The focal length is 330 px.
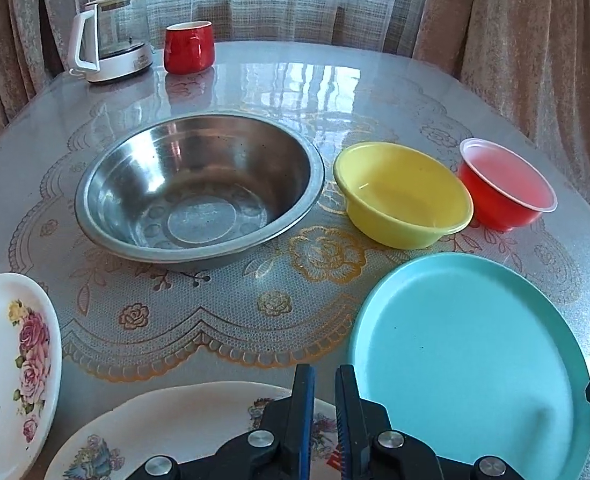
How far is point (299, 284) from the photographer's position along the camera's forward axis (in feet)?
0.72

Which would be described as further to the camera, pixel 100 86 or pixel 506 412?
pixel 100 86

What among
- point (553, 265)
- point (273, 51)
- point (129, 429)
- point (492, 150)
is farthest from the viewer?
point (273, 51)

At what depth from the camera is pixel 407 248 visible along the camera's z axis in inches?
9.49

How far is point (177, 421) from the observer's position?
11.9 centimetres

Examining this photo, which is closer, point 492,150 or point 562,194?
point 492,150

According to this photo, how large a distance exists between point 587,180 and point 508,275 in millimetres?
1385

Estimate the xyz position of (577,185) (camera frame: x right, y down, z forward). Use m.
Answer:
(1.188, -0.289, 1.015)

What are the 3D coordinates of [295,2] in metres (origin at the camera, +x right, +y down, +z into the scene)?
(-0.015, -0.725, 0.813)

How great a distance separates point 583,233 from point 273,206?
1.345 feet

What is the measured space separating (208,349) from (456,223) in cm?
18.8

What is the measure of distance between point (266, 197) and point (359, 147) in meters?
0.09

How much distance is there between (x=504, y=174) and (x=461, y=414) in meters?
0.27

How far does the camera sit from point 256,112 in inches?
15.57

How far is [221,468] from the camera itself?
6.0 centimetres

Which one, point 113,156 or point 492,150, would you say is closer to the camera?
point 113,156

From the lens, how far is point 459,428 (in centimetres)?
15.0

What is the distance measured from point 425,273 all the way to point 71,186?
1.111 ft

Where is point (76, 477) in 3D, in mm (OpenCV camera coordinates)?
(-98, 96, 90)

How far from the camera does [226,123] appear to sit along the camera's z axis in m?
0.27

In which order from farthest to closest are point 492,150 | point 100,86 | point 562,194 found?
point 100,86
point 562,194
point 492,150

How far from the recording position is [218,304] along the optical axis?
0.20m

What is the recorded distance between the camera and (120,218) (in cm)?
22.1
